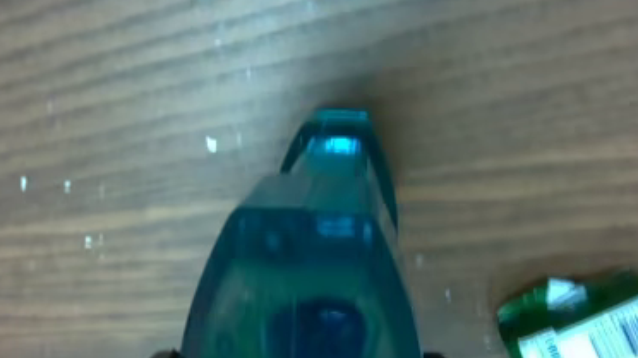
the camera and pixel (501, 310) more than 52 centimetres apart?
No.
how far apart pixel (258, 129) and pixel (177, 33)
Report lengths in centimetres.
4.4 centimetres.
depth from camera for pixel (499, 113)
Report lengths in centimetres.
20.1 centimetres.
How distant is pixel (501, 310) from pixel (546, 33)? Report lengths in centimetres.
10.4 centimetres.
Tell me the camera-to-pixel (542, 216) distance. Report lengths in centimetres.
20.9 centimetres.
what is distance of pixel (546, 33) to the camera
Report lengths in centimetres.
19.4 centimetres.
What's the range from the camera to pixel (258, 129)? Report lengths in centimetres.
20.3 centimetres.
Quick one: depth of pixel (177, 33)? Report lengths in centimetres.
19.6 centimetres.
